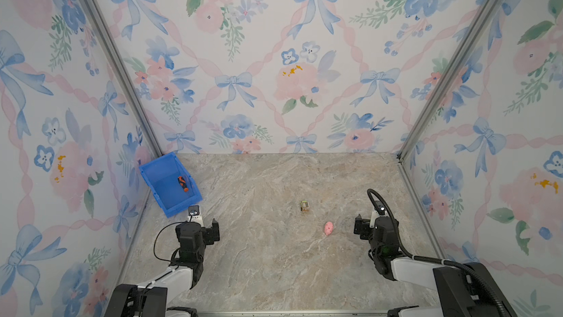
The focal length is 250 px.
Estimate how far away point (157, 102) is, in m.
1.041
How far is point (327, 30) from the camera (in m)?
0.841
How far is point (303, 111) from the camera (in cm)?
107.3
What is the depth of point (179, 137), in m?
1.182
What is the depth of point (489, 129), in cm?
78.1
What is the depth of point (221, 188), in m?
1.110
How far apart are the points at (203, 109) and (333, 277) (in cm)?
82.6
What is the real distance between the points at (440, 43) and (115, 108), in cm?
115.4
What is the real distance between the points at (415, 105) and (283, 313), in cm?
95.2
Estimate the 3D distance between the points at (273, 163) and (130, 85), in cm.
65.9
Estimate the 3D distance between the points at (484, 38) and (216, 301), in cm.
119.3
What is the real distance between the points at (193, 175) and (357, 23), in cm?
85.7
